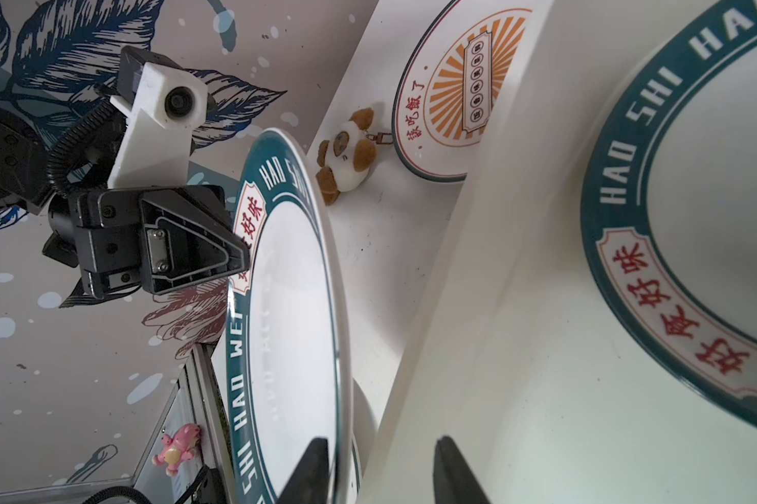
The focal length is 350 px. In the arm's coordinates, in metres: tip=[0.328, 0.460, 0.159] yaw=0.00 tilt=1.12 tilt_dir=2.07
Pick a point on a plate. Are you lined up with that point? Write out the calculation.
Plate: pixel (728, 215)
Spot straight below the gripper: (376, 452)
Error right in the picture: about 0.095 m
Error up in the picture: about 0.081 m
Picture right, in the arm's axes = (cos(yaw), sin(yaw)) = (cos(0.00), sin(0.00)) = (1.000, 0.000)
Picture up, in the arm's axes = (-sin(yaw), cos(yaw)) = (0.000, 1.000)
Move = error right * picture right + error up * picture up = 0.095 * (1.000, 0.000) + 0.081 * (0.000, 1.000) = (0.095, 0.081) m
Goal = tip + move = (0.328, 0.460) + (0.095, 0.081) = (0.423, 0.541) m
Distance to move = sqrt(0.095^2 + 0.081^2) = 0.125 m
Lined up (within 0.02 m)? 0.125 >= 0.02, so no
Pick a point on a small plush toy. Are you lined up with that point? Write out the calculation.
Small plush toy: pixel (346, 158)
Spot straight below the gripper: (376, 452)
Error right in the picture: about -0.134 m
Error up in the picture: about 0.234 m
Picture right, in the arm's axes = (cos(yaw), sin(yaw)) = (cos(0.00), sin(0.00)) = (1.000, 0.000)
Picture up, in the arm's axes = (-sin(yaw), cos(yaw)) = (0.000, 1.000)
Move = error right * picture right + error up * picture up = -0.134 * (1.000, 0.000) + 0.234 * (0.000, 1.000) = (-0.134, 0.234) m
Goal = tip + move = (0.328, 0.460) + (-0.134, 0.234) = (0.194, 0.694) m
Distance to move = sqrt((-0.134)^2 + 0.234^2) = 0.270 m
Lined up (within 0.02 m)? 0.270 >= 0.02, so no
